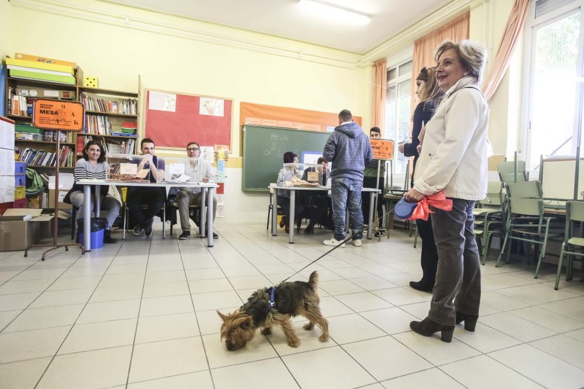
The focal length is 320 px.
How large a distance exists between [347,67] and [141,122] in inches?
161

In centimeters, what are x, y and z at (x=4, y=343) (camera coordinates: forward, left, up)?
(141, 128, -66)

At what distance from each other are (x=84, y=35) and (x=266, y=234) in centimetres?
405

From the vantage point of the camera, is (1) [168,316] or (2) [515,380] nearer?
(2) [515,380]

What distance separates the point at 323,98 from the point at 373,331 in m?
5.37

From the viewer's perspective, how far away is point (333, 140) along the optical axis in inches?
147

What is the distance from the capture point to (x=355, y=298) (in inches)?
82.5

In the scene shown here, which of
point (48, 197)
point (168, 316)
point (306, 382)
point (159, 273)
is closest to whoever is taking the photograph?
point (306, 382)

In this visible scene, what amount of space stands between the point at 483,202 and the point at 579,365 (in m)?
2.62

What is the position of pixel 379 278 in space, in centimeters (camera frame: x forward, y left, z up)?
(257, -71, -68)

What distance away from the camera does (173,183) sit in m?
3.38

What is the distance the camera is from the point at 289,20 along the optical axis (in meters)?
5.23

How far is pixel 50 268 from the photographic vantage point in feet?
8.42

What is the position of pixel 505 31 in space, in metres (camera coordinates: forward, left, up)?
(3.91, -2.64, 2.02)

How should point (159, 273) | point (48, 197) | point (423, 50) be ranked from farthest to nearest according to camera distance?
point (423, 50) > point (48, 197) > point (159, 273)

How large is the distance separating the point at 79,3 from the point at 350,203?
494 cm

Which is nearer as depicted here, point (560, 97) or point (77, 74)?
point (560, 97)

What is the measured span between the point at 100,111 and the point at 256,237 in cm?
295

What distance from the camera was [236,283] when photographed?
2316mm

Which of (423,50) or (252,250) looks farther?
(423,50)

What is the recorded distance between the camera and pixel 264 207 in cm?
586

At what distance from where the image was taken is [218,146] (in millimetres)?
5543

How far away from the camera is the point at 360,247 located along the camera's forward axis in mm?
3789
